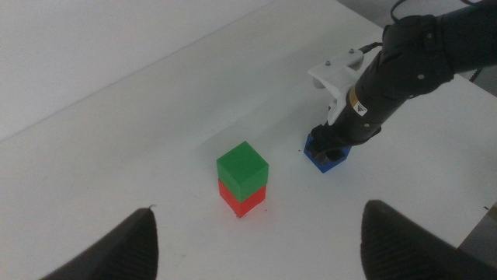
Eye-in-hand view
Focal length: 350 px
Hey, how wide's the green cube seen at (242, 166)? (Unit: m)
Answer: Close to 0.064 metres.
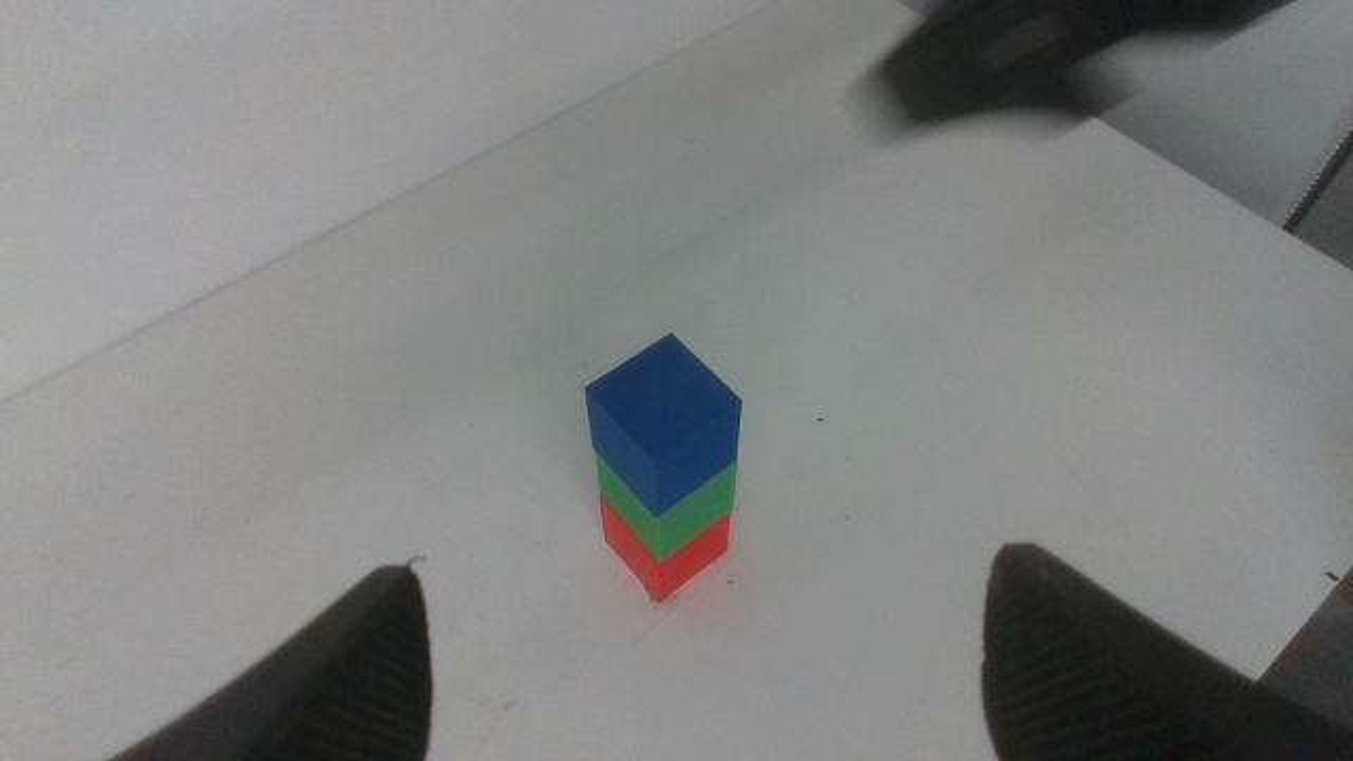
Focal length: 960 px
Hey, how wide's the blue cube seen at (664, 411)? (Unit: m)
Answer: Close to 0.066 metres.
